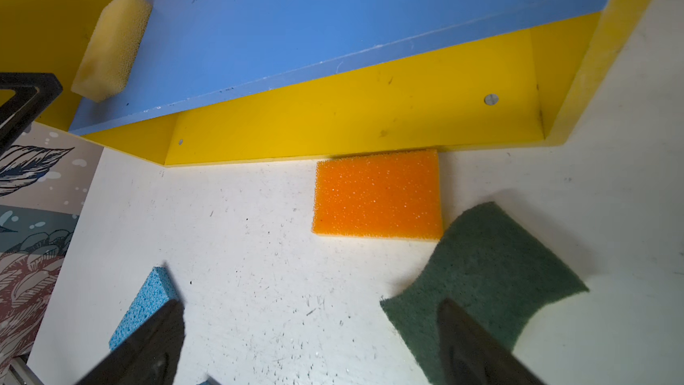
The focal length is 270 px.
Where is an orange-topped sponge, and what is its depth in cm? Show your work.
Position in the image: (376, 193)
Opposite edges: (315, 194), (440, 194)
Apparent size = 440 - 315 = 125 px
Physical size: about 11.3 cm
Depth = focal length * physical size / apparent size = 270 * 11.3 / 125 = 24.4 cm
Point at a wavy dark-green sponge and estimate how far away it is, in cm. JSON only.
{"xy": [485, 266], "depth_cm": 18.3}
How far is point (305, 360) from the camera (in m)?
0.248
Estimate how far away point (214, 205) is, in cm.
37.6
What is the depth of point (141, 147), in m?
0.425
